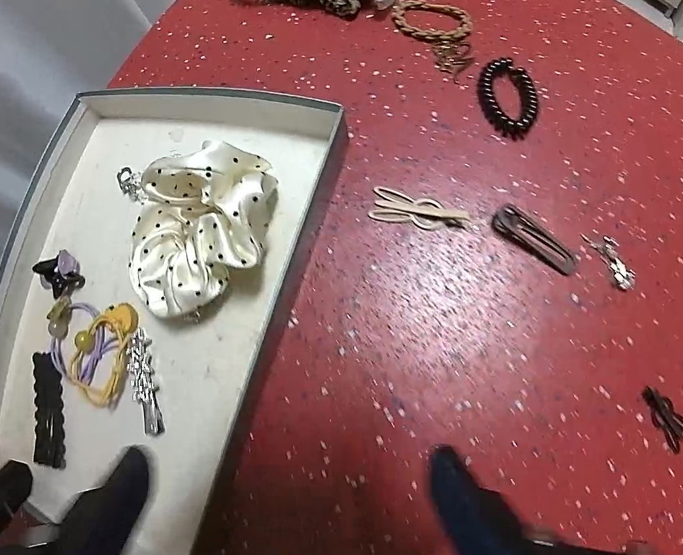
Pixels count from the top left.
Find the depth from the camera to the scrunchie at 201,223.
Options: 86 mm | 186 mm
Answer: 186 mm
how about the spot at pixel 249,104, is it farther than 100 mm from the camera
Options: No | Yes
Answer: Yes
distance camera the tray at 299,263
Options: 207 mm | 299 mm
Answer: 207 mm
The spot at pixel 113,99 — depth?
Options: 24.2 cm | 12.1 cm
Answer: 24.2 cm
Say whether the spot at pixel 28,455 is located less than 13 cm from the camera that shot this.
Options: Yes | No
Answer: No
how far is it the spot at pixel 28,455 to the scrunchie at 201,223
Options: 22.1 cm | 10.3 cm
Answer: 22.1 cm
